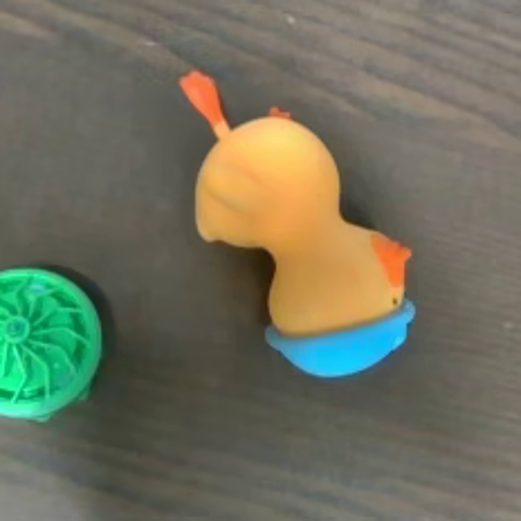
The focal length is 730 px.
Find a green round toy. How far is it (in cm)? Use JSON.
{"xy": [23, 324], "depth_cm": 24.5}
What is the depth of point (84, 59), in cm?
30.4
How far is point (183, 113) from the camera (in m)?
0.305
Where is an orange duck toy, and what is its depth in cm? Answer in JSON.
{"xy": [268, 185], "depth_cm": 25.1}
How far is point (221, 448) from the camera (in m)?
0.274
